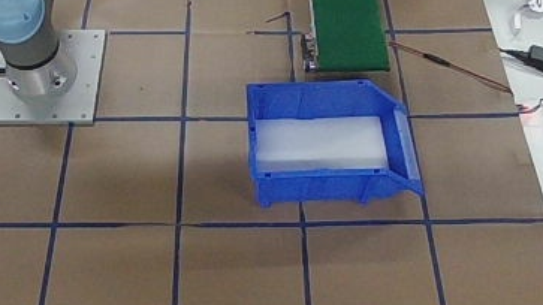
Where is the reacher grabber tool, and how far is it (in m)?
(536, 3), 1.424 m
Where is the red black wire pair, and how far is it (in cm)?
(433, 59), 125.6 cm
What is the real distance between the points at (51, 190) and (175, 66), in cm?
38.6
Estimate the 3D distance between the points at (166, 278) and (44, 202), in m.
0.29
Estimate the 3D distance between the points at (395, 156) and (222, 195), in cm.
34.7
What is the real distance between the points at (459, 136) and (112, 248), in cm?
74.0
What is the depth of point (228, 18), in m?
1.32
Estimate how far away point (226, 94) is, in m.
1.21
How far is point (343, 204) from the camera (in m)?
1.08
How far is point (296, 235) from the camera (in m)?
1.05
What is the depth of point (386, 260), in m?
1.02
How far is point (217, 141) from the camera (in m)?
1.15
